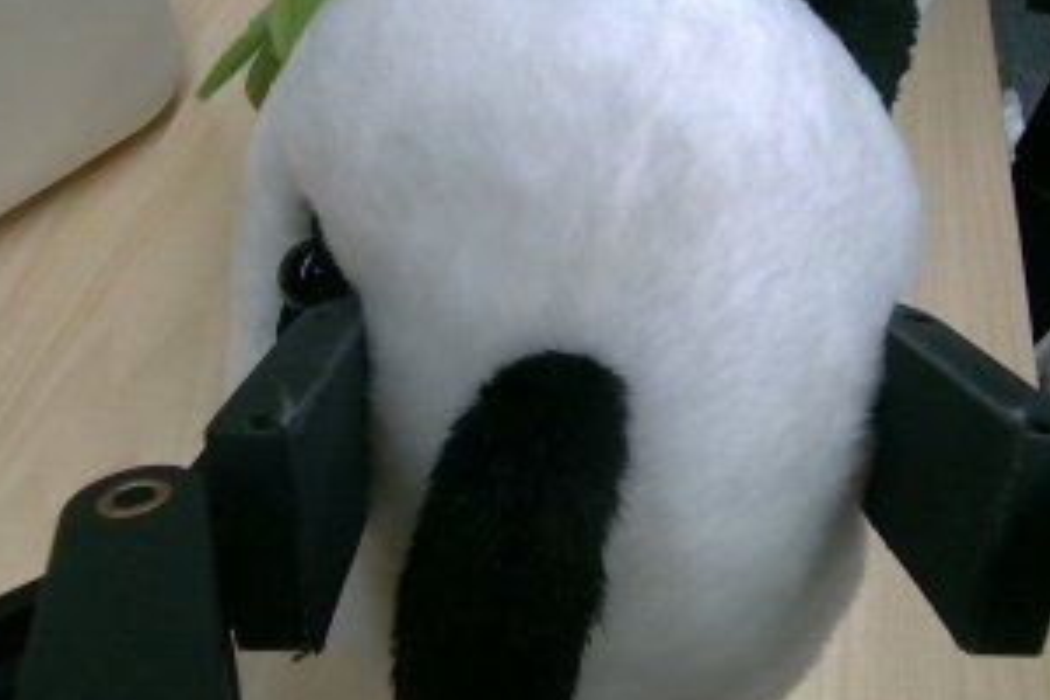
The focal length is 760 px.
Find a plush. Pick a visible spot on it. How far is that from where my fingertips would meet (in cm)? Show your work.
Where the fingertips would meet: at (607, 344), depth ≈ 11.4 cm
Plush: at (575, 134), depth ≈ 7.2 cm
Forward = object depth - fingertip depth = 7.2 - 11.4 = -4.2 cm
Right of the fingertips ≈ -0.6 cm
Down from the fingertips ≈ -2.3 cm
Total distance = sqrt(forward^2 + right^2 + down^2) = sqrt((-4.2)^2 + (-0.6)^2 + (-2.3)^2) = 4.8 cm
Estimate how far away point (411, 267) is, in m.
0.077
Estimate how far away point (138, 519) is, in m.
0.059
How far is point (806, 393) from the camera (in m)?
0.073
